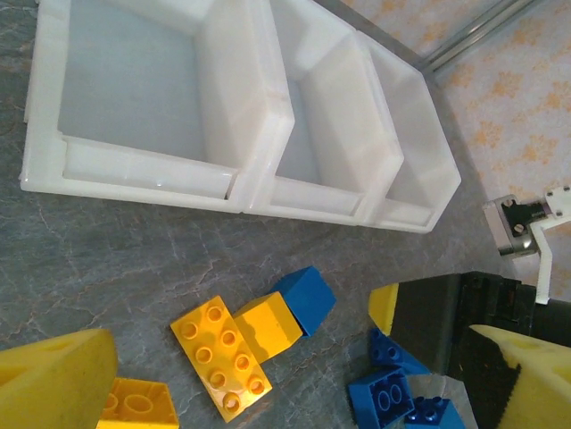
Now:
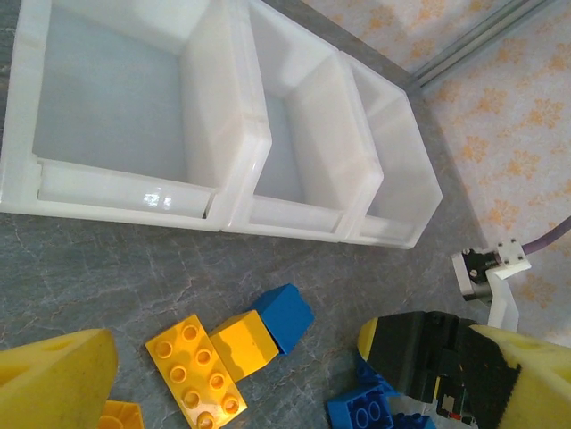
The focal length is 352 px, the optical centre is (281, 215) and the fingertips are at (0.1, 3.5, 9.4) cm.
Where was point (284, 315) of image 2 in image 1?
[307, 298]
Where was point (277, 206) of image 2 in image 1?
[297, 187]
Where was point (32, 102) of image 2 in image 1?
[58, 75]
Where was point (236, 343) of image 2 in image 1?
[260, 325]
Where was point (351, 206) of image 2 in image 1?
[371, 189]
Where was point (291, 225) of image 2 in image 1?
[311, 207]
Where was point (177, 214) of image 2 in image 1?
[199, 195]
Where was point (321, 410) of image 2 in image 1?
[342, 393]
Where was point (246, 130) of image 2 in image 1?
[269, 109]
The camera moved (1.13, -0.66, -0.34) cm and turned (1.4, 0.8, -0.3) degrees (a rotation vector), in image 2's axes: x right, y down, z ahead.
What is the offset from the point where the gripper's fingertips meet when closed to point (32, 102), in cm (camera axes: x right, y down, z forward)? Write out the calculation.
Match in image 1: (58, 75)
Lens distortion: small
Corrected for the turn = (58, 75) rotated by (-1.4, -0.8, 0.3) degrees = (54, 82)
Parallax in x = 54 - 32 = 22 px
Pixels from centre = 54 - 281 = -227 px
Depth = (focal length · move right - pixels from centre · move ahead) / parallax = (352 · 1.13 - (-227) · (-0.34)) / 22 = (397.76 - 77.18) / 22 = 320.58 / 22 = 14.6 cm
Right of the camera = (x - centre x) · depth / focal length = (32 - 281) · 14.6 / 352 = -10.3 cm
Down from the camera = (y - centre y) · depth / focal length = (102 - 215) · 14.6 / 352 = -4.7 cm
From the fingertips = (right, down, depth) - fingertips = (-10.3, -4.7, 14.6) - (0.1, 3.5, 9.4) = (-10.4, -8.2, 5.2) cm
Would the fingertips close on that exact spot? no
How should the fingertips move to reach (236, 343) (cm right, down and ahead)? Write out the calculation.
Match in image 1: (260, 325)
Lens distortion: small
Corrected for the turn = (260, 325) rotated by (-1.4, -0.8, 0.3) degrees = (254, 334)
Parallax in x = 254 - 236 = 18 px
Pixels from centre = 254 - 281 = -27 px
Depth = (focal length · move right - pixels from centre · move ahead) / parallax = (352 · 1.13 - (-27) · (-0.34)) / 18 = (397.76 - 9.18) / 18 = 388.58 / 18 = 21.6 cm
Right of the camera = (x - centre x) · depth / focal length = (236 - 281) · 21.6 / 352 = -2.8 cm
Down from the camera = (y - centre y) · depth / focal length = (343 - 215) · 21.6 / 352 = 7.9 cm
From the fingertips = (right, down, depth) - fingertips = (-2.8, 7.9, 21.6) - (0.1, 3.5, 9.4) = (-2.9, 4.4, 12.2) cm
Would the fingertips close on that exact spot? no
